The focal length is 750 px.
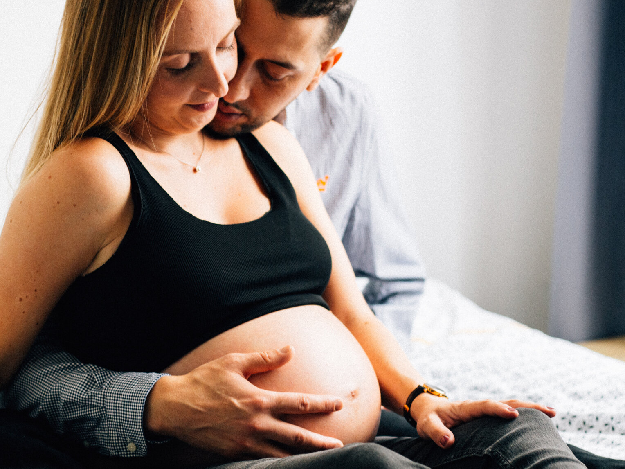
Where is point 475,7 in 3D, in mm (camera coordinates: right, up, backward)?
(469, 657, -2233)

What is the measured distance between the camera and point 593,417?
1227 millimetres

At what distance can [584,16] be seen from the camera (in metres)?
2.16

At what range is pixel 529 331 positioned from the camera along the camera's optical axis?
169cm

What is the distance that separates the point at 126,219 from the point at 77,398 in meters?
0.23

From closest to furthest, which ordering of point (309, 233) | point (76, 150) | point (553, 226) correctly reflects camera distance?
point (76, 150) → point (309, 233) → point (553, 226)

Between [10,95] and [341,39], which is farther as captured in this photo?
[341,39]

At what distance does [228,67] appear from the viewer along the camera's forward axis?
103 cm

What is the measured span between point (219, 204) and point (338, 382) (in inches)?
11.9

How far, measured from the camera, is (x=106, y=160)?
0.93m

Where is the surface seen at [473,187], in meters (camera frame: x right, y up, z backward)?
(0.49, 0.14, -2.32)

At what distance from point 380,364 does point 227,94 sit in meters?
0.46

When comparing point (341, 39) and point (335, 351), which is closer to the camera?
point (335, 351)

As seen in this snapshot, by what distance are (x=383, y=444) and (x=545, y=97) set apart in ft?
5.37

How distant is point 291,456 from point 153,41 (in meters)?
0.52

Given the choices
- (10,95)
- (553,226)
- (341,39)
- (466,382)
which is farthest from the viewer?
(553,226)

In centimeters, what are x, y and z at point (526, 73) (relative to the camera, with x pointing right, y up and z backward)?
(65, 49, -235)

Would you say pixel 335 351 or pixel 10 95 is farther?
pixel 10 95

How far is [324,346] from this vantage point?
1000mm

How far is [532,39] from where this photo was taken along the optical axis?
2334 millimetres

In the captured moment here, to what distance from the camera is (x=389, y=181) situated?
1.73m

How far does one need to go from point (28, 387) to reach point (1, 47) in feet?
3.15

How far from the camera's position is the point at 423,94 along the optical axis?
221cm
